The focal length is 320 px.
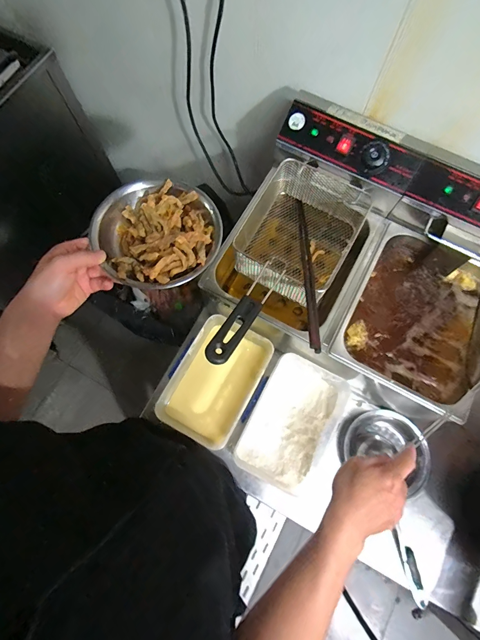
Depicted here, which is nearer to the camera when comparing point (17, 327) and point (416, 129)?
point (17, 327)

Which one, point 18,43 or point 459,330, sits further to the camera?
point 18,43

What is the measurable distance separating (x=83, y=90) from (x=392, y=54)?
124.9 cm

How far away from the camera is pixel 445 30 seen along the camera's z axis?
490 mm

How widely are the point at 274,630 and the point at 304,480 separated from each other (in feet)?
1.068

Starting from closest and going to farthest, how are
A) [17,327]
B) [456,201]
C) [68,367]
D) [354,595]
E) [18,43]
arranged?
[17,327] < [456,201] < [18,43] < [354,595] < [68,367]

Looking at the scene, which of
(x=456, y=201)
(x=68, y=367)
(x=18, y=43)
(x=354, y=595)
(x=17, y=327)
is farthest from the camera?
(x=68, y=367)

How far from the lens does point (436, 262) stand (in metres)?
0.627

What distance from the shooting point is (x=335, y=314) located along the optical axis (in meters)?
0.592

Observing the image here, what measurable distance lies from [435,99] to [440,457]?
708 mm

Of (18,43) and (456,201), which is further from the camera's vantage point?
(18,43)

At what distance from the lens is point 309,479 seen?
0.636m

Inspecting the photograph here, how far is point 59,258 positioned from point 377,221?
0.584 metres

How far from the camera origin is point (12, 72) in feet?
2.485

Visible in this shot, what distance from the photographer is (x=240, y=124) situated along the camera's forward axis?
79.9cm

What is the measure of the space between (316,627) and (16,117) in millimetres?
1190

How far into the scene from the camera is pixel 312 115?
0.597 metres

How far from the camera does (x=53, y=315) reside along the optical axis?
0.394 meters

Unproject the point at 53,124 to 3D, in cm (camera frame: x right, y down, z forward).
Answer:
(-56.4, -59.4, 95.7)

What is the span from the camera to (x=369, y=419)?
0.684 m

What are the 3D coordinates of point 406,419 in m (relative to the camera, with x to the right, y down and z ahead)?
(0.342, 0.205, 0.649)

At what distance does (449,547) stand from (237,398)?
508mm

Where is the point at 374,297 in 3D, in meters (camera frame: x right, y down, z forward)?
(0.271, -0.046, 0.638)
